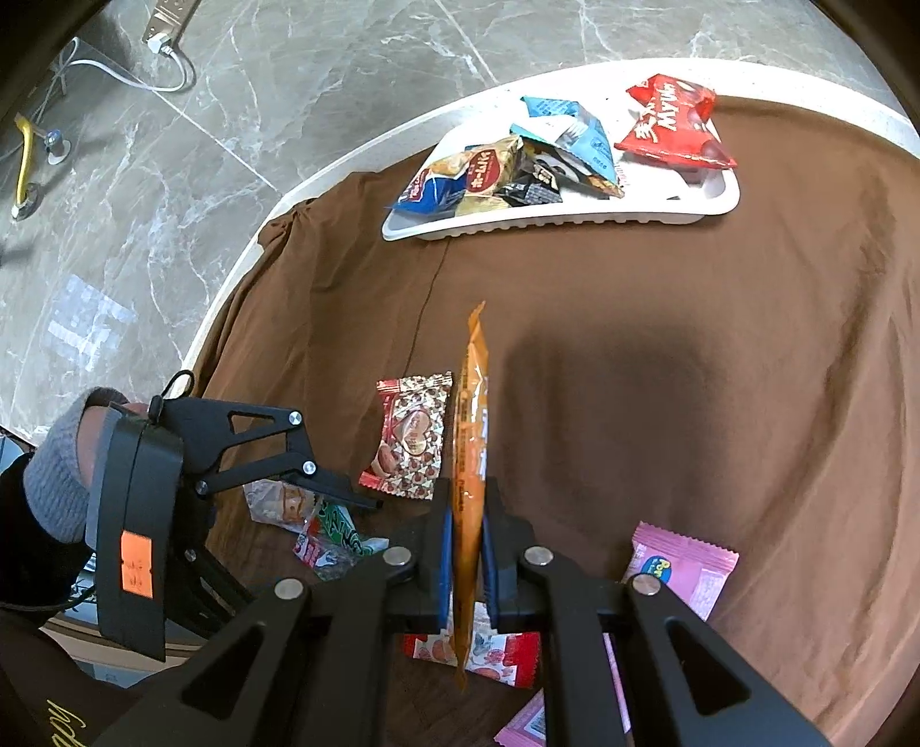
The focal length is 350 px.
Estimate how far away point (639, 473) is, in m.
0.145
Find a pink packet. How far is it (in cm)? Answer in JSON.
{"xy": [694, 569], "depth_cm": 10.7}
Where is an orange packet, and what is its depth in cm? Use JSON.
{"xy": [471, 413], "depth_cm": 9.9}
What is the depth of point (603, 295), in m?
0.190
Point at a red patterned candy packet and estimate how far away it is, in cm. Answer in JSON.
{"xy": [407, 460], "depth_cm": 20.0}
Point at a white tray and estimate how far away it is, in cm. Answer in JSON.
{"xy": [659, 193], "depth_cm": 17.1}
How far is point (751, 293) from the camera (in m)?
0.139
